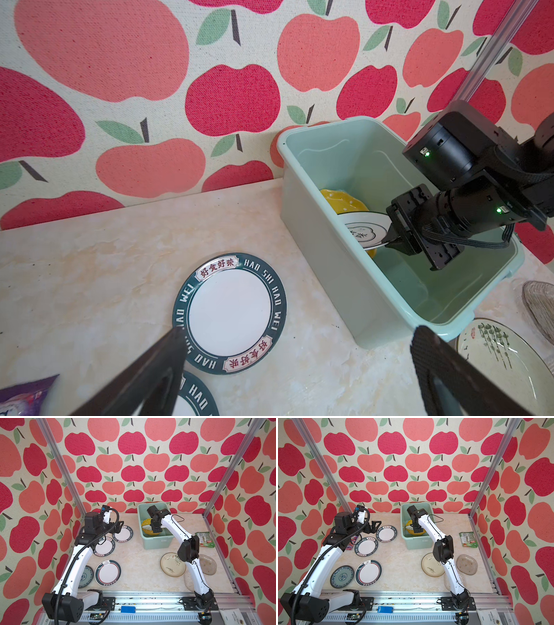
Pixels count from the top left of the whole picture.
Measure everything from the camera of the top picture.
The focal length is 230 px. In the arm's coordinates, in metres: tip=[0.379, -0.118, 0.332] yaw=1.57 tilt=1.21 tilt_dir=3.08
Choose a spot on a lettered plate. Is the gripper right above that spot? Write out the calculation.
Lettered plate: pixel (230, 311)
Where the gripper would land: (264, 405)
Error right in the picture ~ -0.069 m
Error up in the picture ~ 0.117 m
Picture right, in the arm's axes = (cos(yaw), sin(yaw)) = (cos(1.57), sin(1.57)) = (0.001, 1.000)
Picture up, in the arm's axes = (-sin(yaw), cos(yaw)) = (-1.000, 0.001)
Move = error right * picture right + error up * picture up = -0.069 * (0.001, 1.000) + 0.117 * (-1.000, 0.001) = (-0.117, -0.069) m
Goal = tip + move = (0.379, -0.118) + (-0.117, -0.069) = (0.262, -0.187) m
Length of the move = sqrt((-0.117)**2 + (-0.069)**2) = 0.136 m
Lined up (within 0.02 m)? 0.136 >= 0.02, so no
